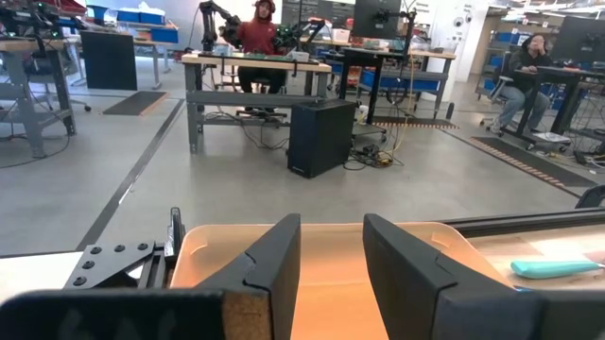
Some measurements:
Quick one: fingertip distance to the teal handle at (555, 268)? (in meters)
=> Roughly 0.37 m
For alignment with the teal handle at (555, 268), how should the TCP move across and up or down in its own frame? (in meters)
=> 0.27 m to the right, 0.17 m down
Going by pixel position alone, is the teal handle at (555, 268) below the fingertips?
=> Yes
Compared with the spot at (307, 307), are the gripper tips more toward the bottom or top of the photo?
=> Top
